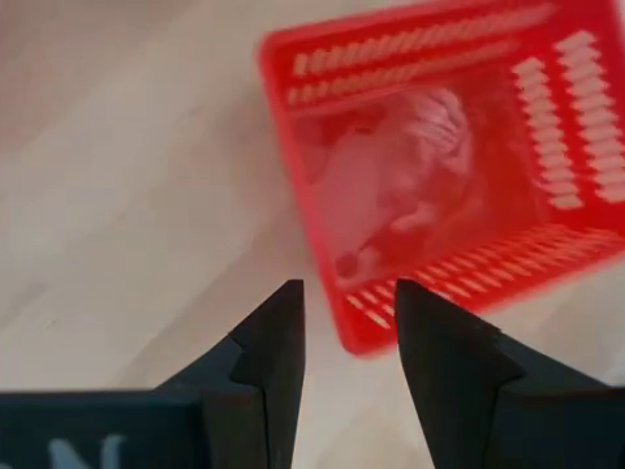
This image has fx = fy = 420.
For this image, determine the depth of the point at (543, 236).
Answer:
19.7 cm
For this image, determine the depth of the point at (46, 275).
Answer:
16.6 cm
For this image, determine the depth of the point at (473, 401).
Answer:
6.4 cm
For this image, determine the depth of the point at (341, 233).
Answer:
19.1 cm
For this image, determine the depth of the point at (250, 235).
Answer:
18.4 cm
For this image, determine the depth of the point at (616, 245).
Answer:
16.7 cm
